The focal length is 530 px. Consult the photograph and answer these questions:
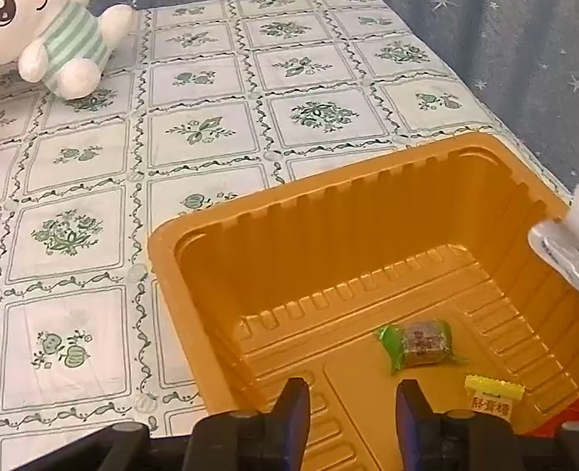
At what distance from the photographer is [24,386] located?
0.268 meters

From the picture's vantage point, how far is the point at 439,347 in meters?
0.264

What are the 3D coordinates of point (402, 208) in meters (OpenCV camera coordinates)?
(0.066, -0.016, 0.306)

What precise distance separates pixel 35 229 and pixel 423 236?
0.862 ft

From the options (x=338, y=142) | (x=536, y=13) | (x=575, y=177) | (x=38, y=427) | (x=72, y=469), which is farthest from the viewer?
(x=575, y=177)

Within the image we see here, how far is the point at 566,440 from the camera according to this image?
0.261ft

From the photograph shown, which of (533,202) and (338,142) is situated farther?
(338,142)

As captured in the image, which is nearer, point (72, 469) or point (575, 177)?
point (72, 469)

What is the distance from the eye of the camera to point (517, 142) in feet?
1.344

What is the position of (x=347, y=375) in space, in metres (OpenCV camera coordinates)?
(0.029, 0.073, 0.271)

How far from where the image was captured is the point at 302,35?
0.531 m

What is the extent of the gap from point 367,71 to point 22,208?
1.050ft

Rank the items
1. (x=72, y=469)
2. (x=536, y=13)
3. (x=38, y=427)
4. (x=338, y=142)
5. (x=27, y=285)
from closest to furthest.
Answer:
(x=72, y=469)
(x=38, y=427)
(x=27, y=285)
(x=338, y=142)
(x=536, y=13)

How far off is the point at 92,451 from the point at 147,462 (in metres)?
0.010

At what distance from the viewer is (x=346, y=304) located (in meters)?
0.302

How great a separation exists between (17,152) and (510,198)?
15.11 inches

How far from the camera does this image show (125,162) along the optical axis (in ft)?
1.273

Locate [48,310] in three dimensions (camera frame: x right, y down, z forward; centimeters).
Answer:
(-14.9, 4.4, 30.1)

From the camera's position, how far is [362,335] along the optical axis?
0.288 metres

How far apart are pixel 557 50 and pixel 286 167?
56.4 centimetres

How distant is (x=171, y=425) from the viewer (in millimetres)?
254

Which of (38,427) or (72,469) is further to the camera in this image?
(38,427)

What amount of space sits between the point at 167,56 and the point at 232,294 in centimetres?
32.1
